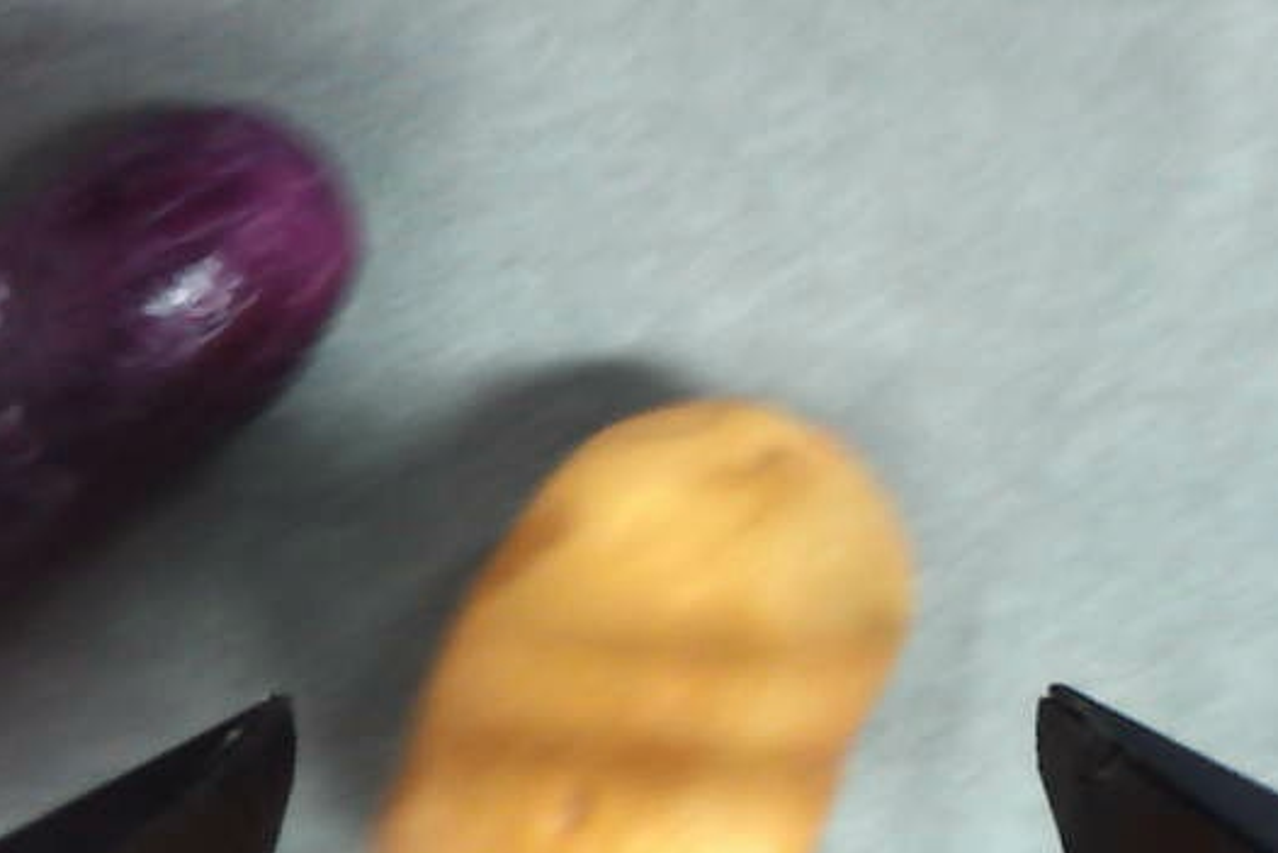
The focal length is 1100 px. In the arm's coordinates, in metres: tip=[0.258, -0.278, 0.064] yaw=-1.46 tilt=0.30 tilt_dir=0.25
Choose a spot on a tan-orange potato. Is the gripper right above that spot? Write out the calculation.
Tan-orange potato: pixel (647, 713)
Going straight down, the gripper lands at: (668, 727)
Error right in the picture ≈ -0.003 m
Error up in the picture ≈ 0.001 m
Picture right, in the arm's axes = (cos(yaw), sin(yaw)) = (cos(-1.46), sin(-1.46)) = (0.111, -0.994)
Picture up, in the arm's axes = (-sin(yaw), cos(yaw)) = (0.994, 0.111)
Move = error right * picture right + error up * picture up = -0.003 * (0.111, -0.994) + 0.001 * (0.994, 0.111) = (0.001, 0.003) m
New position = tip + move = (0.258, -0.278) + (0.001, 0.003) = (0.259, -0.275) m
Length of the move = sqrt(0.001^2 + 0.003^2) = 0.003 m
Lined up (within 0.02 m)? 0.003 < 0.02, so yes
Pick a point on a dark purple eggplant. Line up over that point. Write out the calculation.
Dark purple eggplant: pixel (81, 358)
Going straight down, the gripper lands at: (668, 727)
Error right in the picture ≈ -0.077 m
Error up in the picture ≈ 0.046 m
Picture right, in the arm's axes = (cos(yaw), sin(yaw)) = (cos(-1.46), sin(-1.46)) = (0.111, -0.994)
Picture up, in the arm's axes = (-sin(yaw), cos(yaw)) = (0.994, 0.111)
Move = error right * picture right + error up * picture up = -0.077 * (0.111, -0.994) + 0.046 * (0.994, 0.111) = (0.037, 0.082) m
New position = tip + move = (0.258, -0.278) + (0.037, 0.082) = (0.295, -0.196) m
Length of the move = sqrt(0.037^2 + 0.082^2) = 0.090 m
Already lined up (within 0.02 m)? 0.090 >= 0.02, so no
